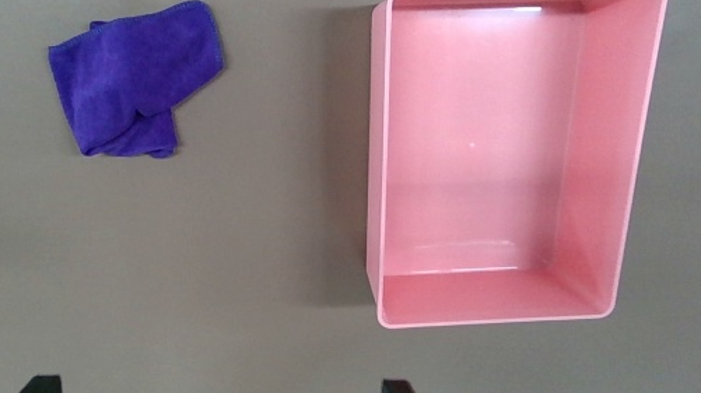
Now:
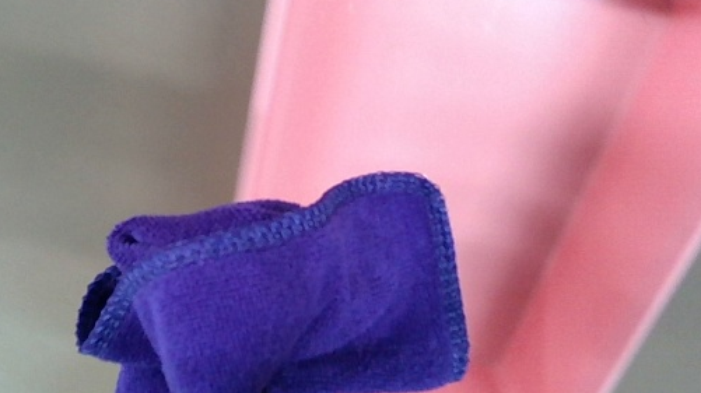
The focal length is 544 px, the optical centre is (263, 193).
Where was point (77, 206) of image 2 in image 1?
[245, 222]
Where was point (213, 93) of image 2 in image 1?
[327, 122]
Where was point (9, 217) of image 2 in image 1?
[197, 243]
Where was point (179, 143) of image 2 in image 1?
[310, 160]
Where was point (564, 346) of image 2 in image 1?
[590, 226]
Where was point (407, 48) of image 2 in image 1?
[441, 66]
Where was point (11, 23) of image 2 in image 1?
[193, 107]
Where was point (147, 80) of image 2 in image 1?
[284, 123]
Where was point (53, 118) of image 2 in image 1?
[224, 163]
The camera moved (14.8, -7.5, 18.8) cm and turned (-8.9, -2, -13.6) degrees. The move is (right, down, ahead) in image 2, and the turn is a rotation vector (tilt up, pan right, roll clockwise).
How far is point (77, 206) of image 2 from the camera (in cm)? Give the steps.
In image 1: (245, 222)
Lens distortion: small
Corrected for the turn = (245, 222) rotated by (8.9, 2, 13.6) degrees = (268, 135)
Parallax in x = 268 - 77 = 191 px
Pixels from centre = 268 - 263 = 5 px
Depth = (focal length * move right - pixels from centre * move ahead) / parallax = (544 * 14.8 - 5 * 18.8) / 191 = (8051.2 - 94) / 191 = 7957.2 / 191 = 41.7 cm
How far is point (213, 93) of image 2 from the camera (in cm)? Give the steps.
In image 1: (327, 122)
Lens distortion: small
Corrected for the turn = (327, 122) rotated by (8.9, 2, 13.6) degrees = (374, 54)
Parallax in x = 374 - 213 = 161 px
Pixels from centre = 374 - 263 = 111 px
Depth = (focal length * move right - pixels from centre * move ahead) / parallax = (544 * 14.8 - 111 * 18.8) / 161 = (8051.2 - 2086.8) / 161 = 5964.4 / 161 = 37.0 cm
